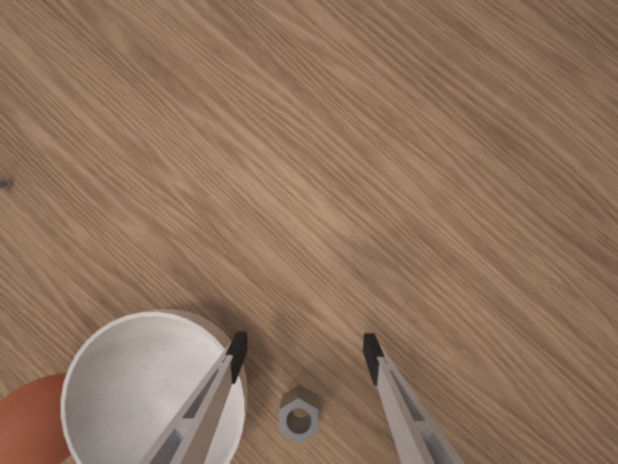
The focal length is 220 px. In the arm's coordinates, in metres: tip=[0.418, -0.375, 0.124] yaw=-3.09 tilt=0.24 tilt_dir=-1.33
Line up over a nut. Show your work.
Nut: at (296, 423)
Going straight down, the gripper lands at: (308, 312)
Offset right in the picture ≈ -0.008 m
Offset up in the picture ≈ -0.093 m
Picture right, in the arm's axes = (cos(yaw), sin(yaw)) = (cos(-3.09), sin(-3.09)) = (-0.999, -0.052)
Picture up, in the arm's axes = (-sin(yaw), cos(yaw)) = (0.052, -0.999)
Move = offset right × picture right + offset up × picture up = -0.008 × (-0.999, -0.052) + (-0.093) × (0.052, -0.999) = (0.003, 0.093) m
Target = tip + move = (0.418, -0.375) + (0.003, 0.093) = (0.421, -0.282) m
Distance to move = √(0.003² + 0.093²) = 0.093 m
Lined up to begin with (within 0.02 m)? 0.093 ≥ 0.02, so no
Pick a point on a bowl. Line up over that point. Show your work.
Bowl: at (144, 387)
Going straight down, the gripper lands at: (308, 312)
Offset right in the picture ≈ -0.144 m
Offset up in the picture ≈ -0.068 m
Picture right, in the arm's axes = (cos(yaw), sin(yaw)) = (cos(-3.09), sin(-3.09)) = (-0.999, -0.052)
Picture up, in the arm's axes = (-sin(yaw), cos(yaw)) = (0.052, -0.999)
Move = offset right × picture right + offset up × picture up = -0.144 × (-0.999, -0.052) + (-0.068) × (0.052, -0.999) = (0.140, 0.075) m
Target = tip + move = (0.418, -0.375) + (0.140, 0.075) = (0.558, -0.300) m
Distance to move = √(0.140² + 0.075²) = 0.159 m
Lined up to begin with (within 0.02 m)? 0.159 ≥ 0.02, so no
